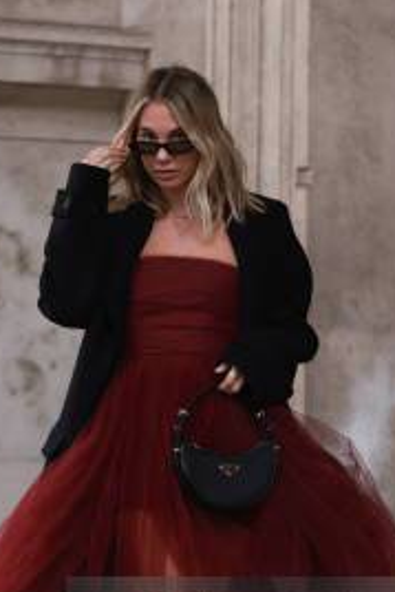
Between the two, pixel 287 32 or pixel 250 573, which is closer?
pixel 250 573

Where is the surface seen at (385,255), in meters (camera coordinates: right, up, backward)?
(0.52, 0.11, -16.54)

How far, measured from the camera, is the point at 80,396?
1432cm

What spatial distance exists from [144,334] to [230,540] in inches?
25.8

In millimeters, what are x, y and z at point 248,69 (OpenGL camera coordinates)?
(141, 627, -16455)

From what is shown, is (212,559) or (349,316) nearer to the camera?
(212,559)

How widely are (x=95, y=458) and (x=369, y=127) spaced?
8.47 feet

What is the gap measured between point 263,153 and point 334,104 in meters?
0.24

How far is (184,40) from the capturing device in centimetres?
1705

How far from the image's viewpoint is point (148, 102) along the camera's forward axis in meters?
14.0

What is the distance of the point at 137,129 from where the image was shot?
1403 cm

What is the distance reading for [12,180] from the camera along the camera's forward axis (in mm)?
17258

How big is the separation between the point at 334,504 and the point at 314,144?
2.23 metres

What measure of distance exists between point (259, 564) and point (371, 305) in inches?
107

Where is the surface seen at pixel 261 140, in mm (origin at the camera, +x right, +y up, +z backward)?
(177, 430, -16388)

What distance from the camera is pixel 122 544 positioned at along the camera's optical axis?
13.9 m

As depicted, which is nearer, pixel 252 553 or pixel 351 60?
pixel 252 553

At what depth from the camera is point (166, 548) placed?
1376 cm

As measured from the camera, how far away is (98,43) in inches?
678

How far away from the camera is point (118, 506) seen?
1393 centimetres

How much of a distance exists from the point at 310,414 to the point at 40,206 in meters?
1.45
